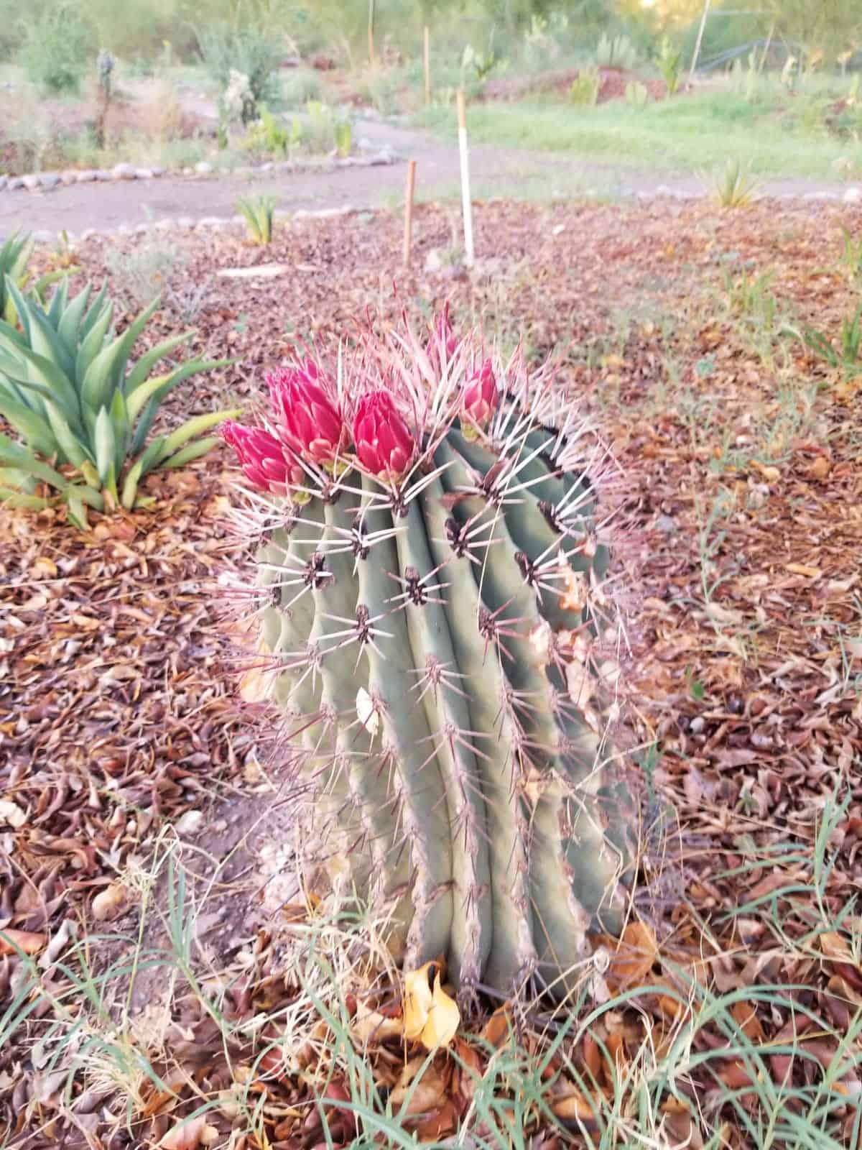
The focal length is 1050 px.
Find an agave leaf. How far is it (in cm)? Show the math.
Location: (113, 362)
Edges: (86, 402), (156, 296)
Size in the image = sqrt((156 - 86)^2 + (402 - 296)^2) = 127 px
True size ≈ 15.3 cm
Depth = focal length * true size / size in the image = 1050 * 15.3 / 127 = 126.5 cm
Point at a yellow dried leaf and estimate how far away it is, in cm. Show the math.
Location: (429, 1009)
Edges: (419, 967), (437, 1046)
Size in the image = sqrt((437 - 419)^2 + (1046 - 967)^2) = 81 px
True size ≈ 5.1 cm
Depth = focal length * true size / size in the image = 1050 * 5.1 / 81 = 66.1 cm
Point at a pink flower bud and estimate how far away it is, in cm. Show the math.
Location: (307, 413)
Edges: (285, 368), (330, 461)
Size in the image = sqrt((330 - 285)^2 + (461 - 368)^2) = 103 px
True size ≈ 6.2 cm
Depth = focal length * true size / size in the image = 1050 * 6.2 / 103 = 63.2 cm
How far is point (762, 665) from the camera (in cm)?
97.9
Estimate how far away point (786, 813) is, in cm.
83.8
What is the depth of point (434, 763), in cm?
64.8
